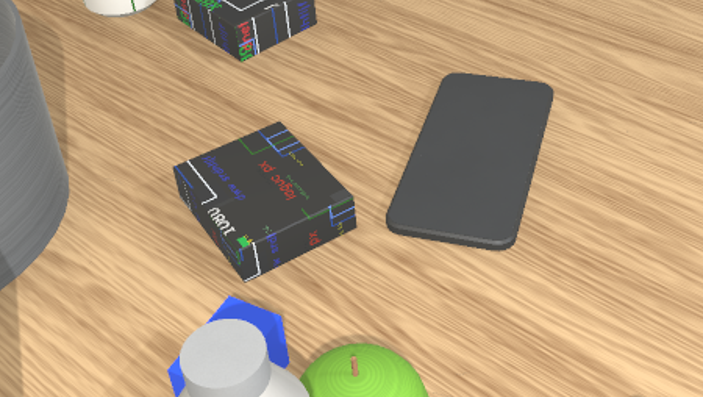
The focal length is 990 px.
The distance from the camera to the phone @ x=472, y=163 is 589 mm.
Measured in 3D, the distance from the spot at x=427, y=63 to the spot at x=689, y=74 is 176 mm.
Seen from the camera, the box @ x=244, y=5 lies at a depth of 702 mm.
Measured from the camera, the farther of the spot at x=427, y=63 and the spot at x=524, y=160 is the spot at x=427, y=63.
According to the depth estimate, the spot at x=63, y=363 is 511 mm from the camera.
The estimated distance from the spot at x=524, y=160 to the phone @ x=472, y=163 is 31 mm.
